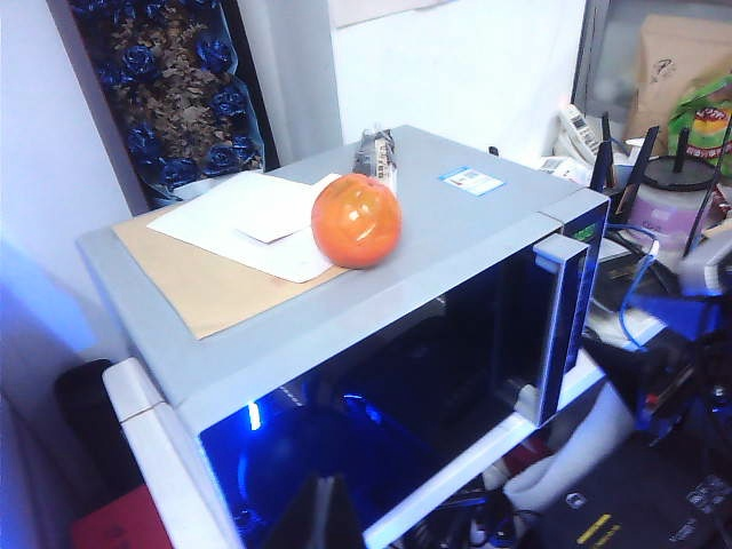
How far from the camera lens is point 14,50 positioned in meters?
0.69

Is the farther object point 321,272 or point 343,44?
point 343,44

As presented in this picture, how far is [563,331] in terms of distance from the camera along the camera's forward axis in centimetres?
52.4

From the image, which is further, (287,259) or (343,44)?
(343,44)

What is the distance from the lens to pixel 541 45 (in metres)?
1.01

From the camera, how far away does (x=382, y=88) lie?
32.97 inches

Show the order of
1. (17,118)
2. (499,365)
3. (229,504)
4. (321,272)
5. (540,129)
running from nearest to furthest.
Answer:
(229,504) < (321,272) < (499,365) < (17,118) < (540,129)

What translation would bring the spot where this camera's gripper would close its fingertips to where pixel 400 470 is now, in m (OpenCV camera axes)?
(0.037, 0.174, 0.471)

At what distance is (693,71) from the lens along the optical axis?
96.2cm

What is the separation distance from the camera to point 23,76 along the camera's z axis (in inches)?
27.90

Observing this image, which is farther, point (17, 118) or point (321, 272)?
point (17, 118)

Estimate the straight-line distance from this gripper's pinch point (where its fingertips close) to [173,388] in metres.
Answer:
0.29

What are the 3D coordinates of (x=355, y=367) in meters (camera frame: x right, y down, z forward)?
(-0.026, 0.117, 0.656)

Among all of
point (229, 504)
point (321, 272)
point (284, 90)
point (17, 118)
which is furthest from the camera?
point (284, 90)

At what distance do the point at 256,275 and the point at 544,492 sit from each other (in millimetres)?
617

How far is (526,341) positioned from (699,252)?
217mm

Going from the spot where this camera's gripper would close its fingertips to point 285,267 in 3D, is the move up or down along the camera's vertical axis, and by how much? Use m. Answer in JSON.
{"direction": "up", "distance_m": 0.046}

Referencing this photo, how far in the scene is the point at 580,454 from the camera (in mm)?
835

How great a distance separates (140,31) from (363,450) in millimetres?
605

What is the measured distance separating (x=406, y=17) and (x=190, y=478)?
0.72 m

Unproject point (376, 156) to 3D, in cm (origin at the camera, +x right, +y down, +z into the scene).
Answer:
(0.1, -14.1, 61.2)

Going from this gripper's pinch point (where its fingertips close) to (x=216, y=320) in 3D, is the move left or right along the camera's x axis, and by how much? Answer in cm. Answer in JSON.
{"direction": "left", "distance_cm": 11.4}

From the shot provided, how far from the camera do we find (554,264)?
46.5cm

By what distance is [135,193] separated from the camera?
0.73 meters

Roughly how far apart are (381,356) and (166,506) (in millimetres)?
300

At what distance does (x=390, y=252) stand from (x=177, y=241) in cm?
21.2

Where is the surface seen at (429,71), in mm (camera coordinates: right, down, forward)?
(91, -345, 879)
